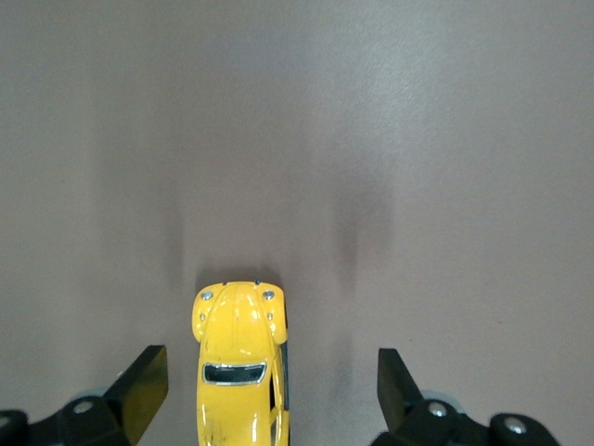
**What is the direct line distance between the point at <84, 49> and the yellow beetle car at <238, 366>? Use cm.**
18.2 cm

**Which is at a greater distance from the camera, the yellow beetle car at <238, 366> or the point at <84, 49>?**
The point at <84, 49>

**How far is the point at <52, 391> from me, looking through this camera? Use cm.**
19.9 cm

**Depth of the point at <292, 267> from the viewer? Use cm.**
19.3 cm

**What distance is the point at <402, 244> from the camera at? Use cm.**
19.1 cm

**Quick one: depth of the point at <439, 264>? Use cm.**
19.1 cm

**In this picture, how far from the camera is the point at <261, 43>? Use cm.**
18.7 cm

**What depth would a depth sensor at the camera report for the point at <343, 185>? Use cm.**
19.0 cm

